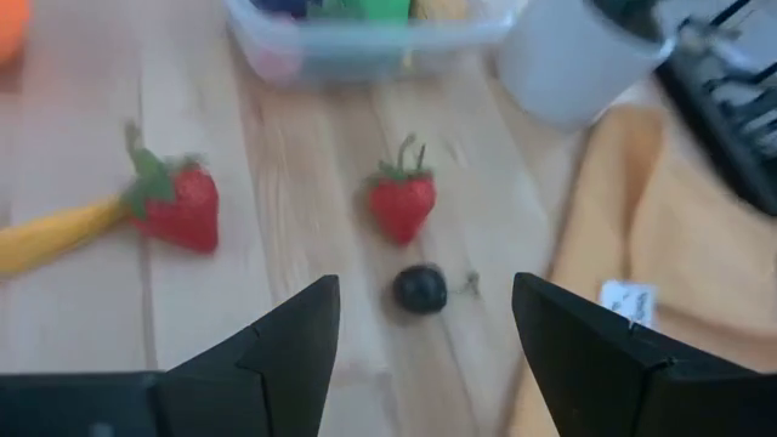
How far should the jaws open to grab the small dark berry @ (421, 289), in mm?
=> It's about 25 millimetres across.
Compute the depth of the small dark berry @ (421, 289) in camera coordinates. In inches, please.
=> It's roughly 6.9 inches from the lens.
